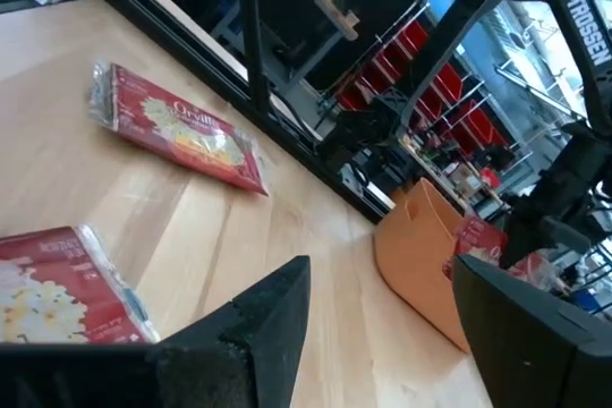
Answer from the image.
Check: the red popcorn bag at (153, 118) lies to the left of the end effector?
Yes
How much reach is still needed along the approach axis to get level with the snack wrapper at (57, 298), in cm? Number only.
5.0
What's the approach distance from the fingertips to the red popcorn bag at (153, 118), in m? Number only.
0.227
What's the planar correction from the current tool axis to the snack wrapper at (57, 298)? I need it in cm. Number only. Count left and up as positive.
+14.8, -4.7
